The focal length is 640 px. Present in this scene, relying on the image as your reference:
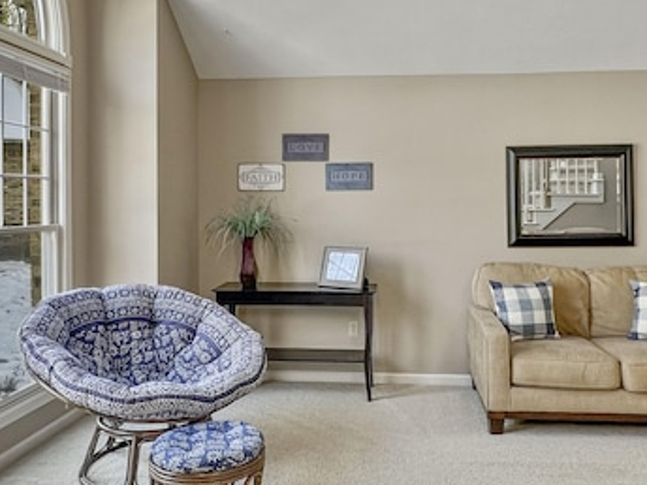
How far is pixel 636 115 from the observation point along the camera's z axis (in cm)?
455

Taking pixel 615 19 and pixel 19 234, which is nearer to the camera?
pixel 19 234

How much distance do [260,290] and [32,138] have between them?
1681 millimetres

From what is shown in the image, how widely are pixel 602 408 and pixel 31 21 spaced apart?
3.88 metres

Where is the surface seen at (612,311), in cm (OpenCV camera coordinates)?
(195, 47, 422)

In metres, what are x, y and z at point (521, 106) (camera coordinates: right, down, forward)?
(1.45, -0.99, 4.65)

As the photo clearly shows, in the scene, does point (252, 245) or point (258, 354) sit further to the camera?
point (252, 245)

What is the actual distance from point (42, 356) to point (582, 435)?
2.90 meters

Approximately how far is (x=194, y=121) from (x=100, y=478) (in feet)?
9.03

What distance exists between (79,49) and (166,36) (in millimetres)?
554

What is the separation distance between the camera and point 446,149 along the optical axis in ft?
15.4

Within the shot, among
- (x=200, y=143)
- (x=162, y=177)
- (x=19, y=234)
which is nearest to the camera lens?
(x=19, y=234)

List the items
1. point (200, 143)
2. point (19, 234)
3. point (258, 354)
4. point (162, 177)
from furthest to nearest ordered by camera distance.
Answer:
point (200, 143), point (162, 177), point (19, 234), point (258, 354)

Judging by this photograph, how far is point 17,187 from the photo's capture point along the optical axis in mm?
3506

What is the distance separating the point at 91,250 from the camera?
405 centimetres

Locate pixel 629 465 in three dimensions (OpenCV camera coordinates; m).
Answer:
(1.55, 1.13, 3.14)

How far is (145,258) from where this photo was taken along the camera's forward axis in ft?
13.2

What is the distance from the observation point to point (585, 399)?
139 inches

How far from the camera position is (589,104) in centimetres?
459

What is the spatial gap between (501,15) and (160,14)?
2178mm

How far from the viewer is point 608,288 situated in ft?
14.0

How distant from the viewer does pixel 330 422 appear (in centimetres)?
383
